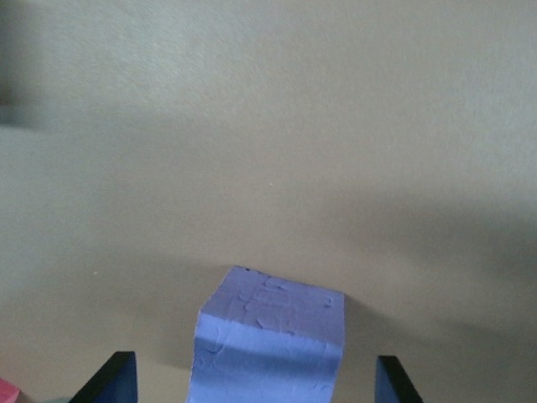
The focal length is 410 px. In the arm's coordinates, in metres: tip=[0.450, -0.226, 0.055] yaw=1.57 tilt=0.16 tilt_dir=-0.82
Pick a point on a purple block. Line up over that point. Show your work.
Purple block: at (271, 332)
Spot straight below the gripper: (257, 371)
Error right in the image ~ 0.006 m
Error up in the image ~ 0.017 m
Image right, in the arm's axes = (cos(yaw), sin(yaw)) = (cos(1.57), sin(1.57)) = (0.001, 1.000)
Image up, in the arm's axes = (-sin(yaw), cos(yaw)) = (-1.000, 0.001)
Move = error right * image right + error up * image up = 0.006 * (0.001, 1.000) + 0.017 * (-1.000, 0.001) = (-0.017, 0.006) m
Goal = tip + move = (0.450, -0.226) + (-0.017, 0.006) = (0.433, -0.220) m
Length of the move = sqrt((-0.017)**2 + 0.006**2) = 0.018 m
Lined up before the move (within 0.02 m)? 0.018 < 0.02, so yes
